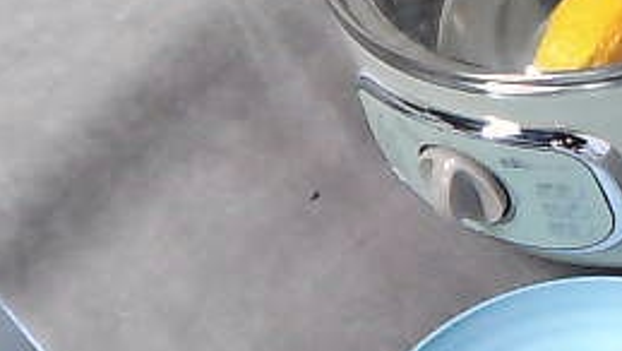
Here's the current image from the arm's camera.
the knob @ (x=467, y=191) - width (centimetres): 4
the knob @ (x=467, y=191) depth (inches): 16
